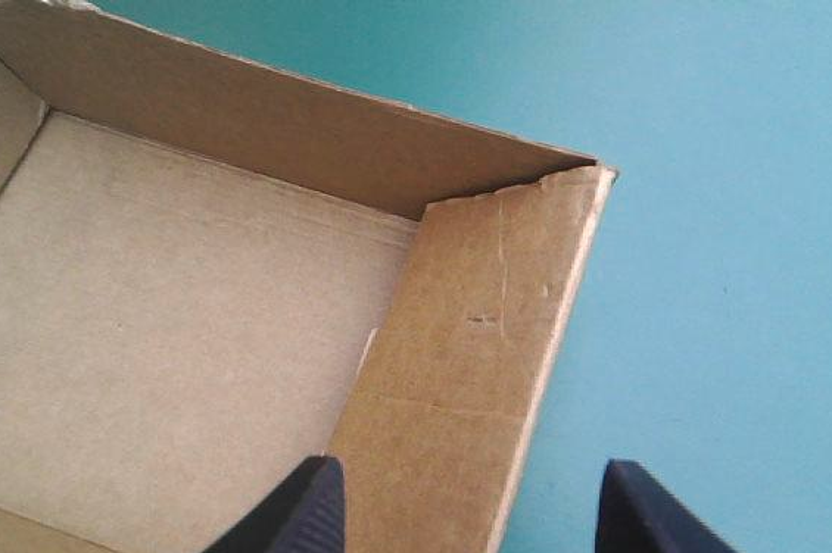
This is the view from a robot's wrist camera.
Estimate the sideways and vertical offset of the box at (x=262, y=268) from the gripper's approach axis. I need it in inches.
Left: 3.7 in, then down: 1.0 in

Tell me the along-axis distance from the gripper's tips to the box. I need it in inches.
Around 8.7 in

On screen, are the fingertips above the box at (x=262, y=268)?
No

